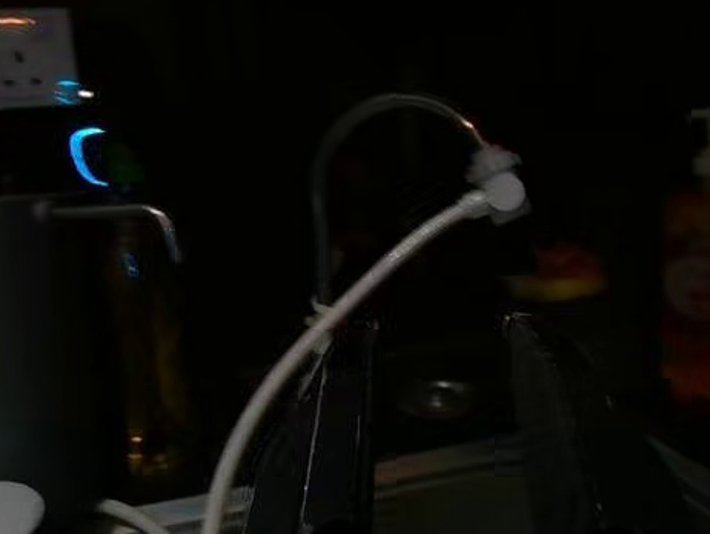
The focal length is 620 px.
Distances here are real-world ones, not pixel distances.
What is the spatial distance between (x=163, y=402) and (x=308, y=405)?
0.507 m

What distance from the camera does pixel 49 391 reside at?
0.479 m

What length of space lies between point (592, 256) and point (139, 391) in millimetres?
438

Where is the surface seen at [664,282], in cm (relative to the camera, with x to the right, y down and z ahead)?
(30.2, 1.5, 58.3)

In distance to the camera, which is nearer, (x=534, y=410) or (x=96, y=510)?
(x=534, y=410)

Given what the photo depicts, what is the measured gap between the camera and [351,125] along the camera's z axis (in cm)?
53.2

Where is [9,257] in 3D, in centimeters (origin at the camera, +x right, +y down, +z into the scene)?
(-23.9, -0.7, 44.9)

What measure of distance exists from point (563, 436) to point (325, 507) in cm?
3.1

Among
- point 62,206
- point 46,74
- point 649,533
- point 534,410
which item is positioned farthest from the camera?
point 46,74

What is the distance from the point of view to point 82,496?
20.17 inches

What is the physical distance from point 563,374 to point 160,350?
1.652ft

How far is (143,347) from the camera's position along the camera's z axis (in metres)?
0.540

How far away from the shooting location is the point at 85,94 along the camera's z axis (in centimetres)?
57.4

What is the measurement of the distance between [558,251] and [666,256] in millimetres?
101

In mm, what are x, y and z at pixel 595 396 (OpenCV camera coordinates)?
(32, 17, 81)

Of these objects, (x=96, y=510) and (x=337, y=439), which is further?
(x=96, y=510)

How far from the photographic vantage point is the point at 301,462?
0.074 m

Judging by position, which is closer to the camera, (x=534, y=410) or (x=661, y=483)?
(x=661, y=483)

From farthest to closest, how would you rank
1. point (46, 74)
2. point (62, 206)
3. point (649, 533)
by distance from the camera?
1. point (46, 74)
2. point (62, 206)
3. point (649, 533)

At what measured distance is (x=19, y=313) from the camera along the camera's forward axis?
0.456 metres

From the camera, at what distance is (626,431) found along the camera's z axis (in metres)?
0.075

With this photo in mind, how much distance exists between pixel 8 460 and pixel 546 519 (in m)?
0.491

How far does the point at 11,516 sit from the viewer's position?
422mm
